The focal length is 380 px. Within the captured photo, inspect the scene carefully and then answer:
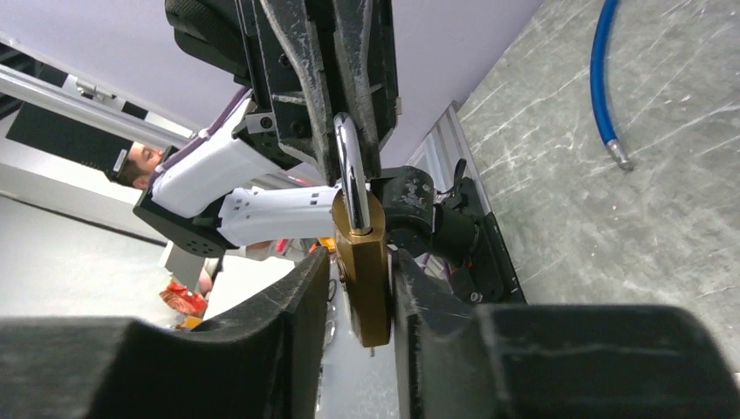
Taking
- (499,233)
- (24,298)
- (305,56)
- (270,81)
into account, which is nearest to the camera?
(305,56)

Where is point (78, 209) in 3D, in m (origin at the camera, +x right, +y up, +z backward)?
(-2.334, -0.017, -2.934)

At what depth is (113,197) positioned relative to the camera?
289.9 centimetres

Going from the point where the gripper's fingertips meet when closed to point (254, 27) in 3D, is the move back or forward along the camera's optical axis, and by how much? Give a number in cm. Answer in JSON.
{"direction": "forward", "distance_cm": 2.1}

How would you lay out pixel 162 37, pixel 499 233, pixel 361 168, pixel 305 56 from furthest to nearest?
pixel 162 37 → pixel 499 233 → pixel 305 56 → pixel 361 168

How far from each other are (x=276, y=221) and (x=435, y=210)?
189 mm

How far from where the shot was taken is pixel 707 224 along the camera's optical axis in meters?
0.261

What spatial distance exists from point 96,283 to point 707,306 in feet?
11.060

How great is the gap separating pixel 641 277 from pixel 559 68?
282 mm

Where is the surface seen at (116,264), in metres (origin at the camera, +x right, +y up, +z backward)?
(-2.000, -0.432, -2.881)

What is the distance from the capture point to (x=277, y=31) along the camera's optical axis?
0.460 feet

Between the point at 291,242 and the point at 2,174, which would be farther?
the point at 2,174

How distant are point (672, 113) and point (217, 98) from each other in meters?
0.674

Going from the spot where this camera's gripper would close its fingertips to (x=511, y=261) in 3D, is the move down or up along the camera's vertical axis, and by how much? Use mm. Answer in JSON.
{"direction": "down", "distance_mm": 40}

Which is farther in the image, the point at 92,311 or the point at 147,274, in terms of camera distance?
the point at 147,274

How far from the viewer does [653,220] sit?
0.969 ft

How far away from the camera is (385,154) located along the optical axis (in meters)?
0.757

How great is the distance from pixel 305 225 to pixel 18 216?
347.0 cm

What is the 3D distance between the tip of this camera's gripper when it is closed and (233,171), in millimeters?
257

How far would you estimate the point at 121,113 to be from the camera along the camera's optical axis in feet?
2.183

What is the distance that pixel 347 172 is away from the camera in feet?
0.374

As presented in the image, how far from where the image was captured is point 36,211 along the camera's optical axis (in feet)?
9.399

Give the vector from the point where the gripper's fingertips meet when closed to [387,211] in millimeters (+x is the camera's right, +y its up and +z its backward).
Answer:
(16, 15, -250)

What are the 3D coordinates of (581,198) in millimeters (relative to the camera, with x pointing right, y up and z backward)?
(197, 9, -363)

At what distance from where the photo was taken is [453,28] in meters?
0.582

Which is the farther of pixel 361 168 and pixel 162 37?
pixel 162 37

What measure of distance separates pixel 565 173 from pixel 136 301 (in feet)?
10.244
